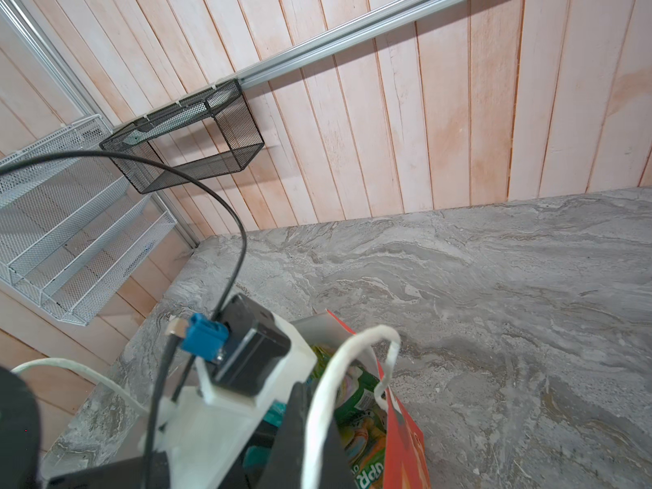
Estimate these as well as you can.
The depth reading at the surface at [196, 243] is 94.0 cm.
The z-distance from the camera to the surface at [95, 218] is 67.1 cm.
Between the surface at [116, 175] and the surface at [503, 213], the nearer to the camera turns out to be the surface at [503, 213].
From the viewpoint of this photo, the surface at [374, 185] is 64.3 cm away.
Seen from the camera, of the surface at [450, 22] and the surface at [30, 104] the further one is the surface at [30, 104].
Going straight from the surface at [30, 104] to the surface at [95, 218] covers 26.9 cm.
